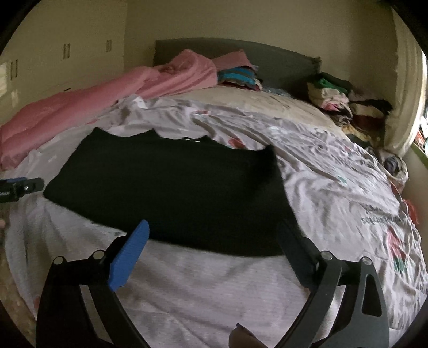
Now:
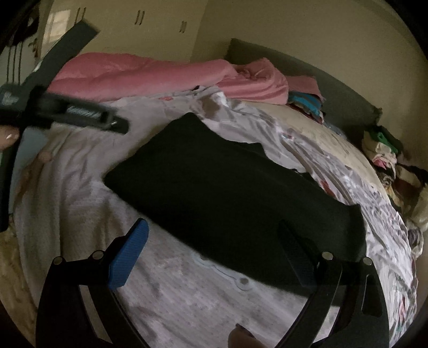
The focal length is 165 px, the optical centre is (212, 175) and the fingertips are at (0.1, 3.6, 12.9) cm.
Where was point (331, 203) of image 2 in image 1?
[228, 154]
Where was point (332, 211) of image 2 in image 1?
[229, 160]
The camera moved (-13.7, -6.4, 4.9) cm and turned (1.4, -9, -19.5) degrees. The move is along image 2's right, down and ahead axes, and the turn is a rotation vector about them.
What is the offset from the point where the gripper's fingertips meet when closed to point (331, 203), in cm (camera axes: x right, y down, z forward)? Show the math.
Match in image 1: (228, 154)
Lens distortion: too large to triangulate
Depth ≈ 25.2 cm
Right of the camera ≈ 22.7 cm
Down from the camera ≈ 5.2 cm
From the fingertips = (right, down, depth) − fingertips = (22.7, 5.2, 25.2) − (0.1, 3.6, 12.9) = (22.6, 1.6, 12.3) cm
Between the fingers? no
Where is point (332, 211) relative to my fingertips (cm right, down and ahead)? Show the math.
Match in image 1: (229, 160)
Lens distortion: too large to triangulate
Depth ≈ 23.3 cm
Right of the camera ≈ 21.6 cm
Down from the camera ≈ 6.5 cm
From the fingertips = (right, down, depth) − fingertips = (21.6, 6.5, 23.3) − (0.1, 3.6, 12.9) = (21.5, 2.9, 10.4) cm
Between the fingers? no
